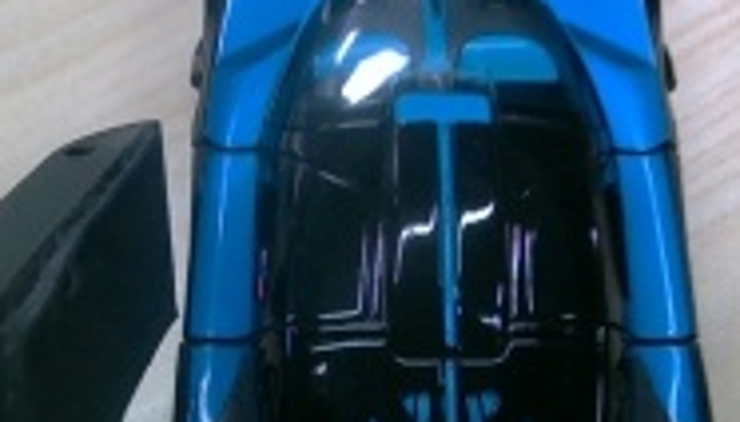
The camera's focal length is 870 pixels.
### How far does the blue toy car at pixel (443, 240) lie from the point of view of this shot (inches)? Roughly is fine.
3

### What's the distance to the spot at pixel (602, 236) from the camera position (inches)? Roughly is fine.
4

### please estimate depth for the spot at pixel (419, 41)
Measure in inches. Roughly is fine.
4

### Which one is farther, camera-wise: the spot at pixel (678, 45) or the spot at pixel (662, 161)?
spot at pixel (678, 45)

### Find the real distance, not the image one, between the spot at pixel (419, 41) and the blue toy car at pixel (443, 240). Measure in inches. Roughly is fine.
1

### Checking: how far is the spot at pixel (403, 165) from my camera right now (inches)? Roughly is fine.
3

